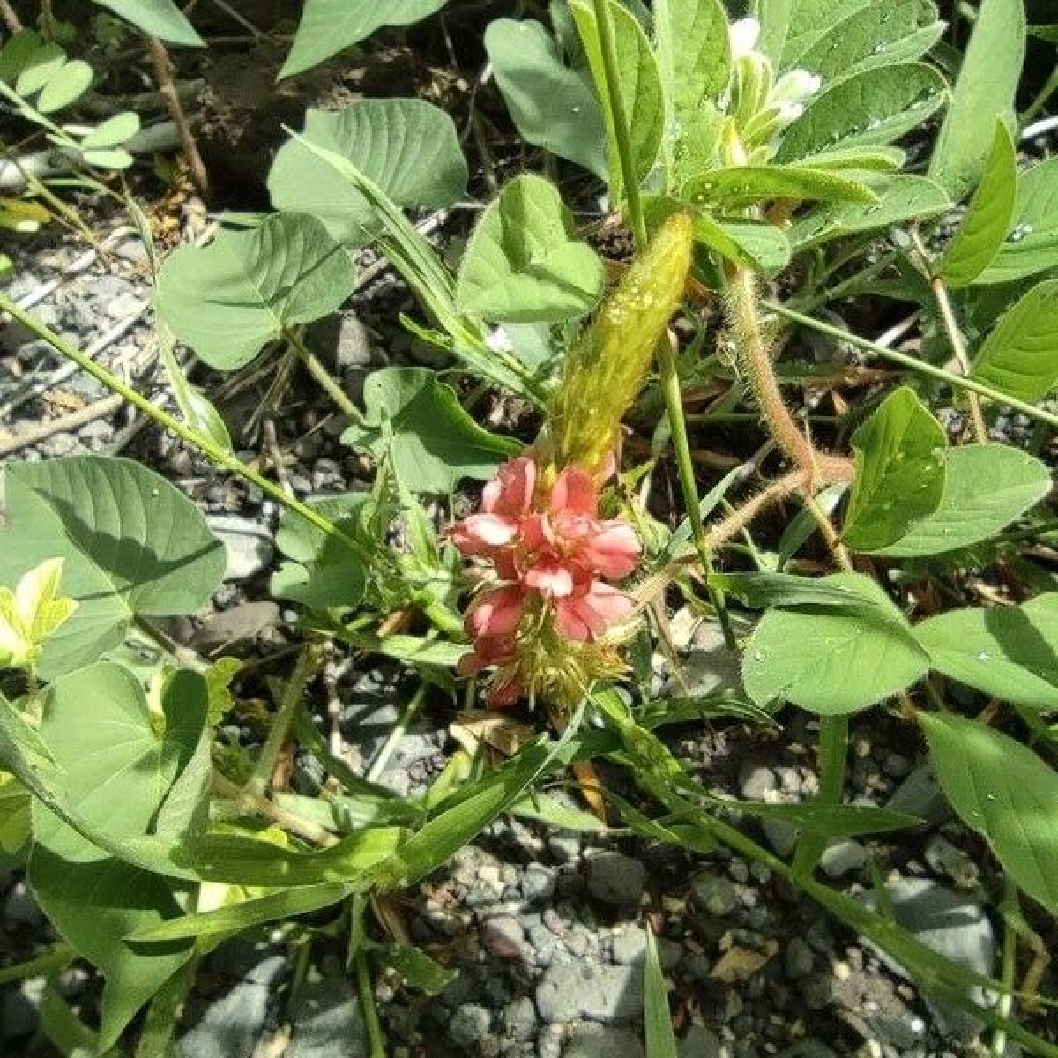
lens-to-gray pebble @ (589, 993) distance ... 20.0 centimeters
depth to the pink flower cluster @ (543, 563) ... 16.4 centimeters
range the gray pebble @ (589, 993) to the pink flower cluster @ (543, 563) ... 5.8 centimeters
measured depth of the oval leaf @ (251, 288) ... 20.7 centimeters
